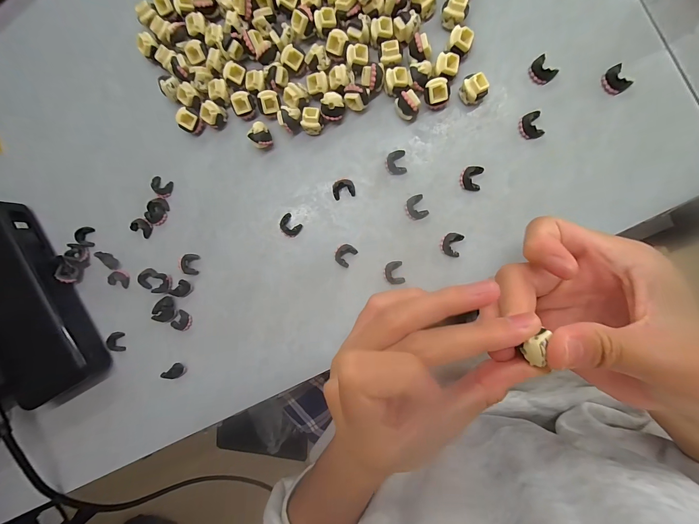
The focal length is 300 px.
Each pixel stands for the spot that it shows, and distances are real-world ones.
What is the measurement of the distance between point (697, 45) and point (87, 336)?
1.525 feet

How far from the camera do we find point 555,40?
0.190 m

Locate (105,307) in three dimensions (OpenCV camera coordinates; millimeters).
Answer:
(-203, 38, 250)

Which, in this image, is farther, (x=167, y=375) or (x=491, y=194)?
(x=167, y=375)

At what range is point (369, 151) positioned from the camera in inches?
8.35

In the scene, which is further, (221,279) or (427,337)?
(221,279)

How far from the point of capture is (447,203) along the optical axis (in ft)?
0.677

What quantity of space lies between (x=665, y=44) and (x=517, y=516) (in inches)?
11.67

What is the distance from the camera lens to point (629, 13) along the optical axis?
0.184 metres

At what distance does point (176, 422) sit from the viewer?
0.248 m

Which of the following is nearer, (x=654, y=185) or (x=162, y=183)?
(x=654, y=185)

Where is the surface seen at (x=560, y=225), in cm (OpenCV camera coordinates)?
(10.9, -1.9, 15.5)

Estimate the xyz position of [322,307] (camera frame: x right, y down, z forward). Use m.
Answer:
(-0.020, 0.034, 0.225)

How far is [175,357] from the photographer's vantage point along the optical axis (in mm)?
245

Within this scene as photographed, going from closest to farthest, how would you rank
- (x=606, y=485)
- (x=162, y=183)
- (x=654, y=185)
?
(x=606, y=485)
(x=654, y=185)
(x=162, y=183)

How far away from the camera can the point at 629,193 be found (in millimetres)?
192

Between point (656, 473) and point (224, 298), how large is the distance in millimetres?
296

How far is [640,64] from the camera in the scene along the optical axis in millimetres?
184

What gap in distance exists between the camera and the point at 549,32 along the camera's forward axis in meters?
0.191

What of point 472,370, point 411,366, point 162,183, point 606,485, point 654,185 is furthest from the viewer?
point 162,183

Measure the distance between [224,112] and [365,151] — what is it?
0.356 ft

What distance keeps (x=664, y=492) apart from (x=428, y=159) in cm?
23.0

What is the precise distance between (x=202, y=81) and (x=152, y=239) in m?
0.125
